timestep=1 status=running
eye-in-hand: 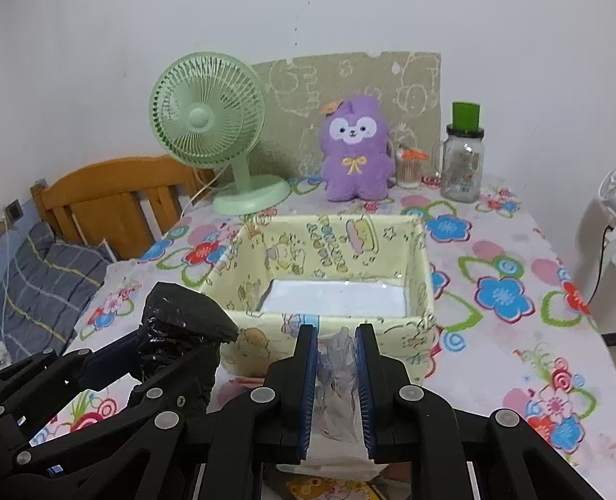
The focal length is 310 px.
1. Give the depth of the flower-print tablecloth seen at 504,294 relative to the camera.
326 mm
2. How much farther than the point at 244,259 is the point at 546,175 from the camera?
238 mm
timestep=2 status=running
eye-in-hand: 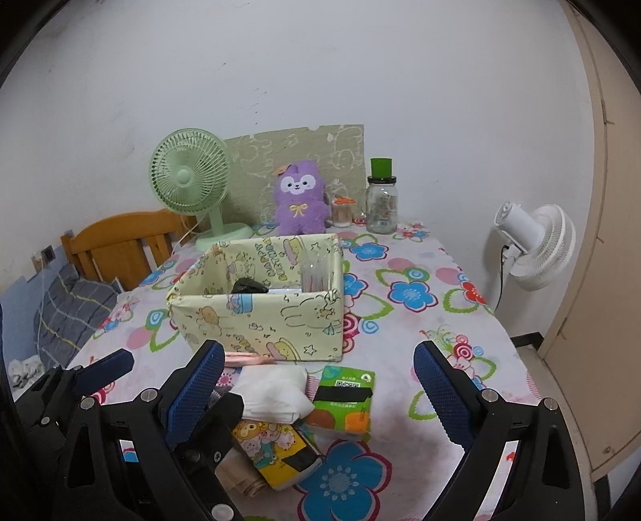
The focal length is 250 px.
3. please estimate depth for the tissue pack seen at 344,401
202 mm
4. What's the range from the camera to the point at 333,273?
260 mm
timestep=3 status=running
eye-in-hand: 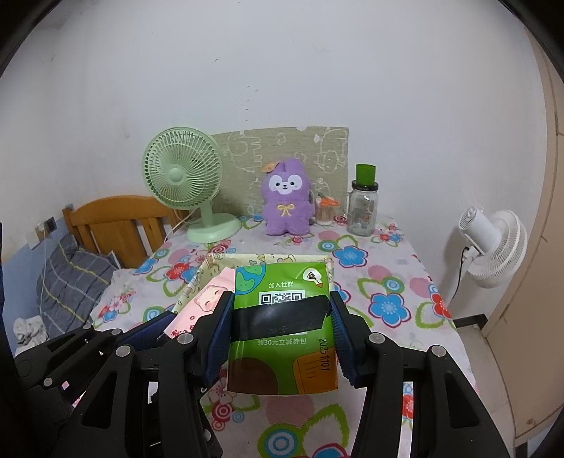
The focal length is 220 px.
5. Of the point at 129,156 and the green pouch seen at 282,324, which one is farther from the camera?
The point at 129,156
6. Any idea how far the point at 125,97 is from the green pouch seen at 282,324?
943 mm
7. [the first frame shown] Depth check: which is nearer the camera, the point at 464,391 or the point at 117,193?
The point at 464,391
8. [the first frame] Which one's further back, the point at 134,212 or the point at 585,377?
The point at 134,212
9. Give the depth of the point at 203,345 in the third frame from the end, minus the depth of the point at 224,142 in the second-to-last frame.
-482 mm
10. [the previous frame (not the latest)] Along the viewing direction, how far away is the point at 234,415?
99 mm
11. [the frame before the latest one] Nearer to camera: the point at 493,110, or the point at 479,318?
The point at 479,318
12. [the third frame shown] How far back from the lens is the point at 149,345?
109 mm
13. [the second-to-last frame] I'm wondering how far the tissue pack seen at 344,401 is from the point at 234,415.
129 mm
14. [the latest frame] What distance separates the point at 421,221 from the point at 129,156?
1120 mm
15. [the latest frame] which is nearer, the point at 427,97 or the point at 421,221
The point at 427,97
